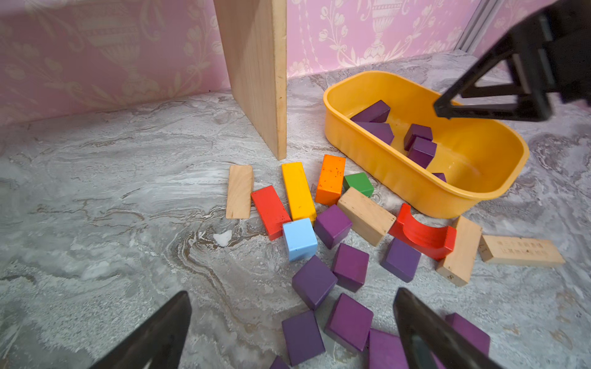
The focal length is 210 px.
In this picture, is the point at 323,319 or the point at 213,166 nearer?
the point at 323,319

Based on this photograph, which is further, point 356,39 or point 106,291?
point 356,39

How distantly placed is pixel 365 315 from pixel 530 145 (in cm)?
41.6

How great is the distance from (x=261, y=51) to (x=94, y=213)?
27.3 centimetres

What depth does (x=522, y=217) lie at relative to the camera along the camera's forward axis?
0.27 meters

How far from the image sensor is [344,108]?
0.37 m

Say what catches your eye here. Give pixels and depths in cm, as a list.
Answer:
- storage bin (399, 172): 24.7 cm

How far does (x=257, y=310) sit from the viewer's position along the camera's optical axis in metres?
0.20

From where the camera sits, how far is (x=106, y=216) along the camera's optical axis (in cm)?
25.3

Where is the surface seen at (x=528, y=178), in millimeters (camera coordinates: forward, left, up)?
(305, -348, 3)

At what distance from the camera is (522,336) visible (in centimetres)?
19.0

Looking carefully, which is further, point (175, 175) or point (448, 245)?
point (175, 175)

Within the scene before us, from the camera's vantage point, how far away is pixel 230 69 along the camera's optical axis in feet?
1.19

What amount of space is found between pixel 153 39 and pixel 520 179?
0.64m

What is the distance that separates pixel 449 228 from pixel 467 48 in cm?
67.8

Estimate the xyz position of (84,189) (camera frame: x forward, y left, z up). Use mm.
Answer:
(276, 279, -11)

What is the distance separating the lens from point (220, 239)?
24.0cm

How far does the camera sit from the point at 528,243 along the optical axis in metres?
0.23
